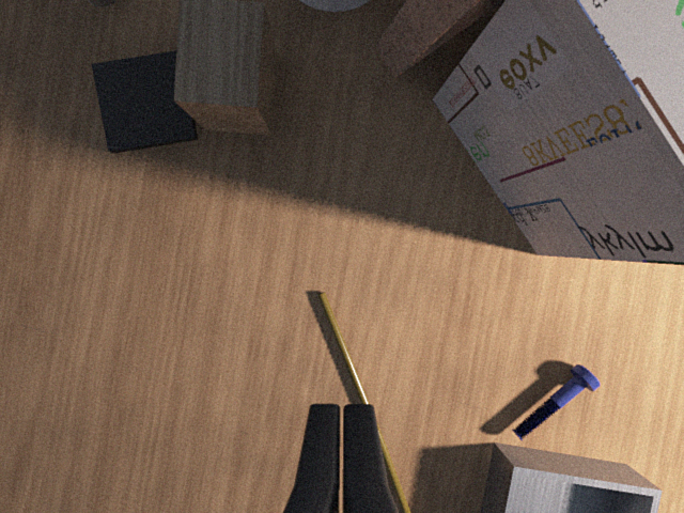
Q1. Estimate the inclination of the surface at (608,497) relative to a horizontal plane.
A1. ~0 deg.

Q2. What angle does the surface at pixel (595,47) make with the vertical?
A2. ~0 deg.

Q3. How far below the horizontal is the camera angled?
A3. ~87 deg.

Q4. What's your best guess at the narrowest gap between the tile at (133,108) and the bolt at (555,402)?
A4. ~9.3 inches.

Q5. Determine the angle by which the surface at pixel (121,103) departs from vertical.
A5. ~90 deg.

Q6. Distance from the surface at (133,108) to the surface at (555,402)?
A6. ~11.0 inches.

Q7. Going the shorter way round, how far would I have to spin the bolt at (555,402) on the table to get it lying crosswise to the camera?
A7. ~40 deg.

